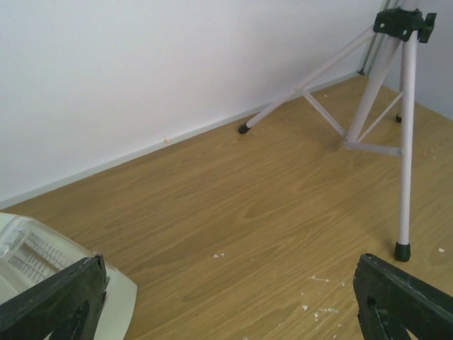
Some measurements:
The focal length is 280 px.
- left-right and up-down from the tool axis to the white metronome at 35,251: left 0.154 m, down 0.081 m
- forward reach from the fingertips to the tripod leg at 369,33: 0.359 m
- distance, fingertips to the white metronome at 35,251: 0.202 m
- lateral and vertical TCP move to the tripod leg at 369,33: right 0.200 m, up 0.082 m
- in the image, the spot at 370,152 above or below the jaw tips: above
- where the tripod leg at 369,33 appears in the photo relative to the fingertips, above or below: above
